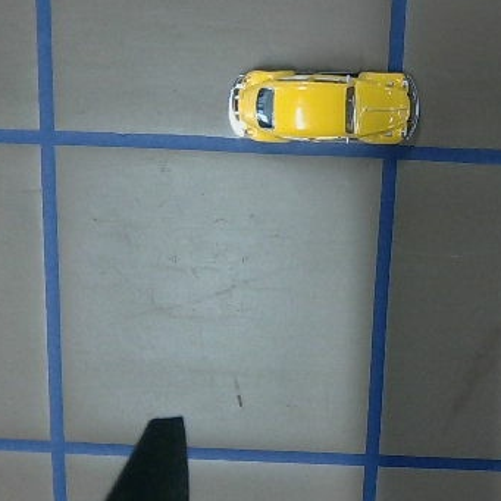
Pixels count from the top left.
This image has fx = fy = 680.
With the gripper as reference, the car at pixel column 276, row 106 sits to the left.
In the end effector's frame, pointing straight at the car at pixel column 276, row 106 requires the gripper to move up.
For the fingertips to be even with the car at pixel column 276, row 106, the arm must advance 11.1 inches.
